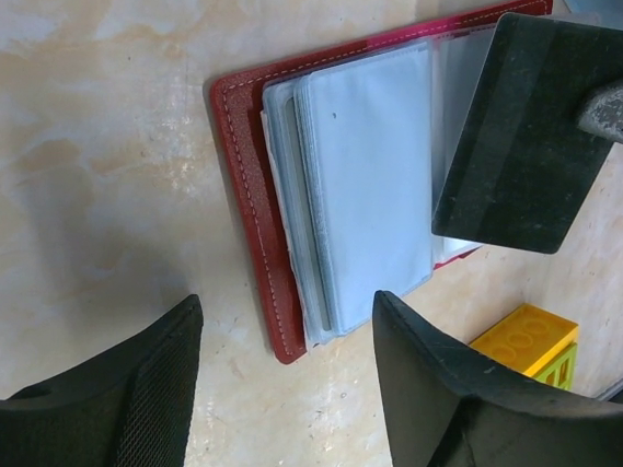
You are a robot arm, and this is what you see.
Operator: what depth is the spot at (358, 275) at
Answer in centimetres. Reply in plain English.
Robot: Roughly 16.9 cm from the viewpoint.
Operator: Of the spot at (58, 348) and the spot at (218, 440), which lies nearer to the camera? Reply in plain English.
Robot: The closer one is the spot at (58, 348).
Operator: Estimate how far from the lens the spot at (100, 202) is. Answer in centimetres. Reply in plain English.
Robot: Roughly 12.4 cm.
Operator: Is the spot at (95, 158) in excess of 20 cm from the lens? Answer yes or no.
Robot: No.
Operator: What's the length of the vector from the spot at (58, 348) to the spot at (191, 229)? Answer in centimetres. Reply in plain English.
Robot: Roughly 5.0 cm in a straight line.
